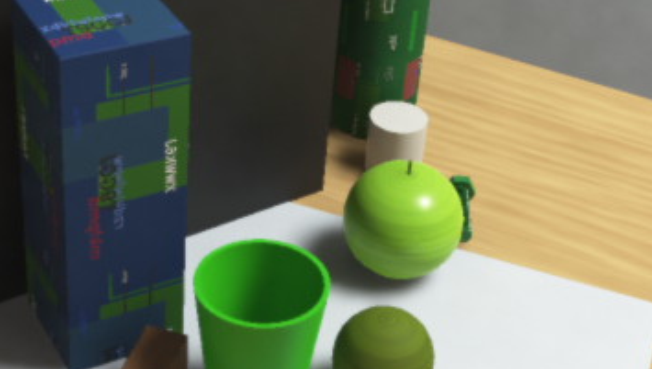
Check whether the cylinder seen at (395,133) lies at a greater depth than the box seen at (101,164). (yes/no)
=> Yes.
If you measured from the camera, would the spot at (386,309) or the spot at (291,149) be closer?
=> The spot at (386,309).
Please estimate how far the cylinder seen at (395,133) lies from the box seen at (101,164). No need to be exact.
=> 27 cm.
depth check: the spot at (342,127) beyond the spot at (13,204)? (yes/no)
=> Yes.
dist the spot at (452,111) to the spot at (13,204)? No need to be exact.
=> 37 cm.
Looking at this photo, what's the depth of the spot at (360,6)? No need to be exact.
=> 91 cm.
